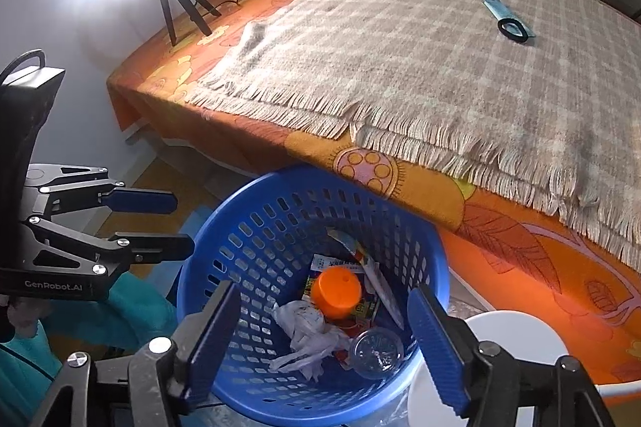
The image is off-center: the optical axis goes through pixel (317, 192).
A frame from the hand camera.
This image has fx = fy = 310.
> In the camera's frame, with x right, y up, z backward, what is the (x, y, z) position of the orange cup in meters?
(0.021, -0.108, -0.365)
